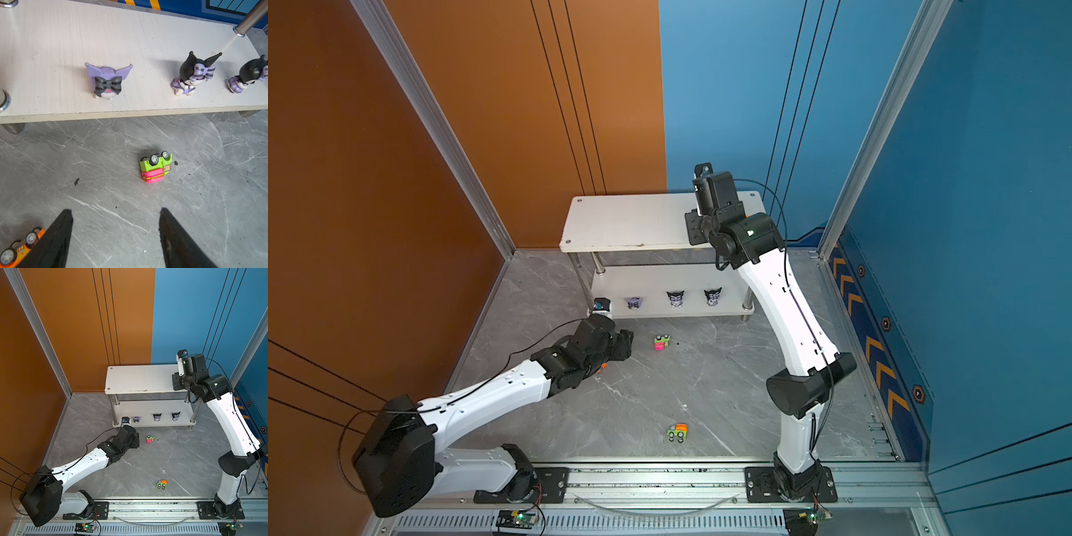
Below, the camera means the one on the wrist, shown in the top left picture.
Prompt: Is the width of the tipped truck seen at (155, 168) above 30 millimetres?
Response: Yes

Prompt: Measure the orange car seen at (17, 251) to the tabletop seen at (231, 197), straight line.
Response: Approximately 320 millimetres

